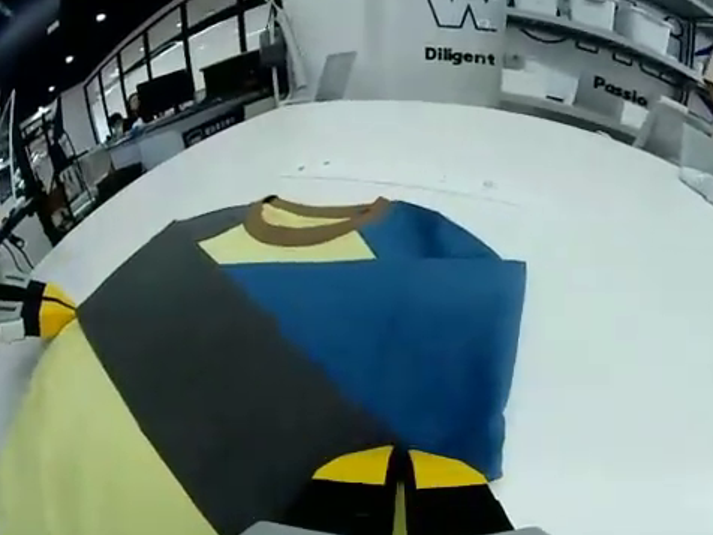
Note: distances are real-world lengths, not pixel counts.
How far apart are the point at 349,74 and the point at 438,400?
2.059 meters

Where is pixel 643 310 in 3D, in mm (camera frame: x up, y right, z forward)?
(-24, 204, 156)

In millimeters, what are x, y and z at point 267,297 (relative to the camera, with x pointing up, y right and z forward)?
(-18, -57, 197)

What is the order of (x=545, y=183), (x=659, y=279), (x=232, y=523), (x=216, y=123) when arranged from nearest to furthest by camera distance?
1. (x=232, y=523)
2. (x=659, y=279)
3. (x=545, y=183)
4. (x=216, y=123)

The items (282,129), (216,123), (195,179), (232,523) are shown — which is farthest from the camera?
(216,123)

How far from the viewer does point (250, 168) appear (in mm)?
435

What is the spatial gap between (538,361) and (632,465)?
0.080 m

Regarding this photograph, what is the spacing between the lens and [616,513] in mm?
69

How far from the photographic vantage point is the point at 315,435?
123mm

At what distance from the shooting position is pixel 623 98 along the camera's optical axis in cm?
147.3

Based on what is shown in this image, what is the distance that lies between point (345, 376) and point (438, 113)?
0.690m

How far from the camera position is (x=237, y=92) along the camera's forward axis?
7.274ft

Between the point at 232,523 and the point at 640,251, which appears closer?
the point at 232,523

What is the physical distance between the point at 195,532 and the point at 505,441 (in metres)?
0.148

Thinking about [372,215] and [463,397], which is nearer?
[463,397]

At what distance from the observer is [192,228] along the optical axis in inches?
11.70

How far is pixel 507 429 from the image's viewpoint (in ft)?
0.384

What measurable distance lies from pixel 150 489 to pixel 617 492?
0.225m

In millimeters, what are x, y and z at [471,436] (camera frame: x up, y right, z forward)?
(-68, 45, 108)

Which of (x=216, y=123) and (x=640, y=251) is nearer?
(x=640, y=251)

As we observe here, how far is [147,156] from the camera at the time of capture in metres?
1.836

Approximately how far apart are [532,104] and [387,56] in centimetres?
124.2

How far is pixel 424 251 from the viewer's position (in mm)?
213
